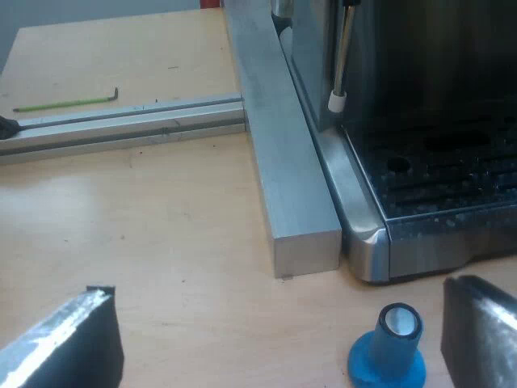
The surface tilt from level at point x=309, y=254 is 88 degrees.
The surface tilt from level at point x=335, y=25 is 85 degrees.
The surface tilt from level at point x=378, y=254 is 72 degrees.
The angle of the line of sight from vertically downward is 43 degrees.
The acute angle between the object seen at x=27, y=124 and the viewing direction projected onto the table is 84 degrees.
